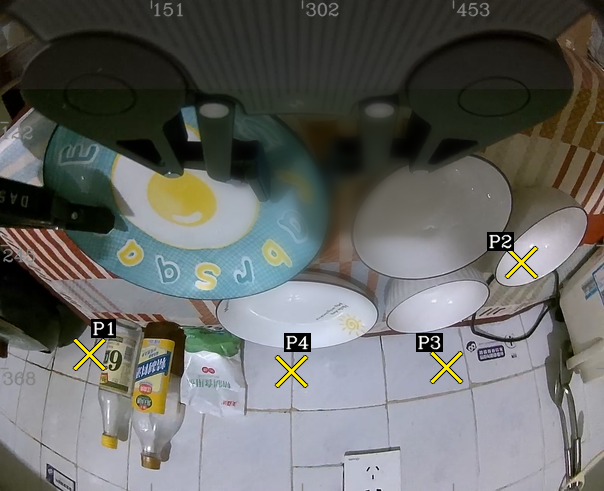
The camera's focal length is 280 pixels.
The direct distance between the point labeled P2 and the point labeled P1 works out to 78.3cm.
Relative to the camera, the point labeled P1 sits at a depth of 47.8cm.
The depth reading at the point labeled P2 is 23.0cm.
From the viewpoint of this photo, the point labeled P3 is 40.4cm away.
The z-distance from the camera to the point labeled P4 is 43.9cm.
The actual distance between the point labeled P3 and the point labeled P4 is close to 26.3cm.
